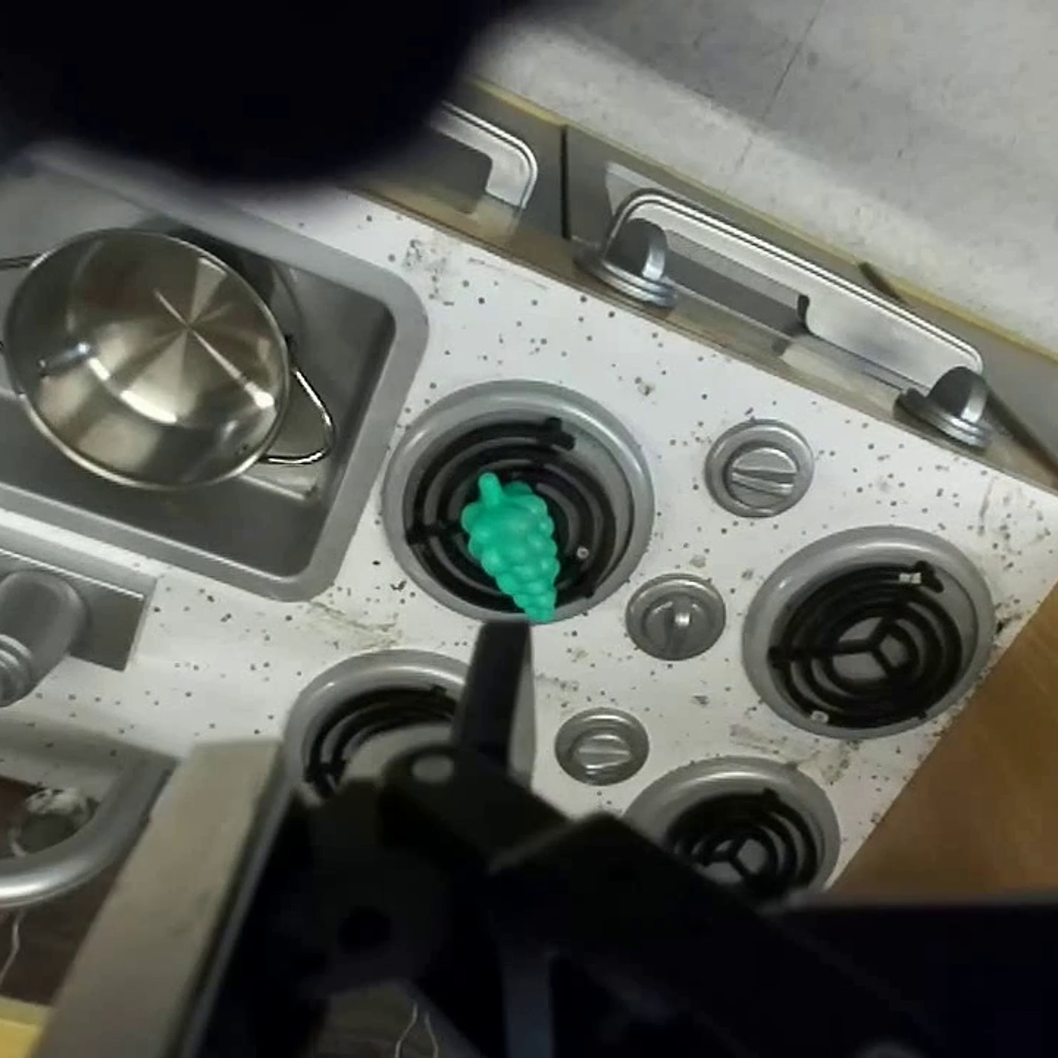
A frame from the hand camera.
The burner located at (867, 644) width? In centimeters, please. Answer in JSON.
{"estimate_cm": 10.1}

How far does the camera sit from the silver pot? In centimeters, please. Answer in JSON.
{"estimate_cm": 55.3}

Tell me the distance from the viewpoint to the green toy located at (507, 526). In centimeters, please. Answer in JSON.
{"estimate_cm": 48.9}

